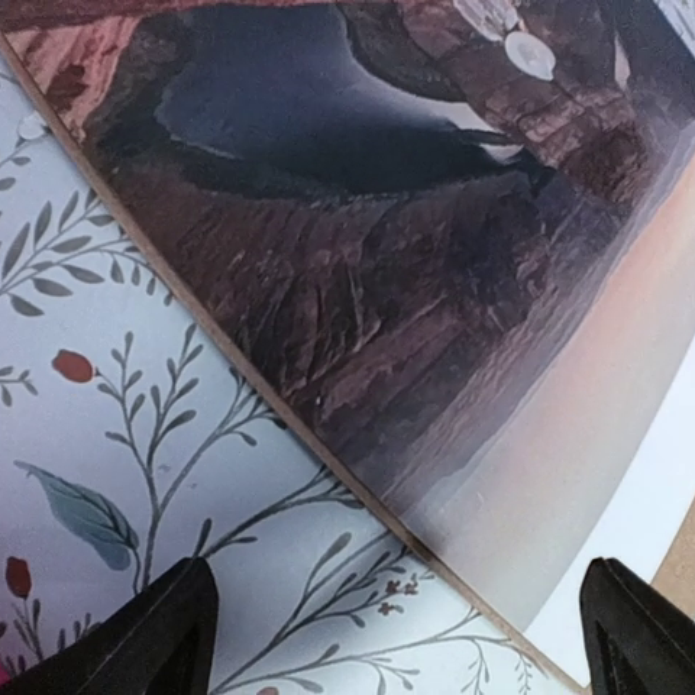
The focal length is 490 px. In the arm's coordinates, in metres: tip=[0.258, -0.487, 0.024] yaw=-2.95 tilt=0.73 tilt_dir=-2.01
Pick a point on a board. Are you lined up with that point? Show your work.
Board: pixel (453, 242)
Where the gripper would land if lowered vertically: (358, 563)
Error right in the image ≈ 0.026 m
Error up in the image ≈ 0.083 m
Image right, in the arm's axes = (cos(yaw), sin(yaw)) = (cos(-2.95), sin(-2.95)) = (-0.982, -0.190)
Image up, in the arm's axes = (-sin(yaw), cos(yaw)) = (0.190, -0.982)
Move = error right × image right + error up × image up = 0.026 × (-0.982, -0.190) + 0.083 × (0.190, -0.982) = (-0.010, -0.086) m
New position = tip + move = (0.258, -0.487) + (-0.010, -0.086) = (0.248, -0.573) m
Length of the move = √((-0.010)² + (-0.086)²) = 0.087 m
Lined up (within 0.02 m)? 0.087 ≥ 0.02, so no
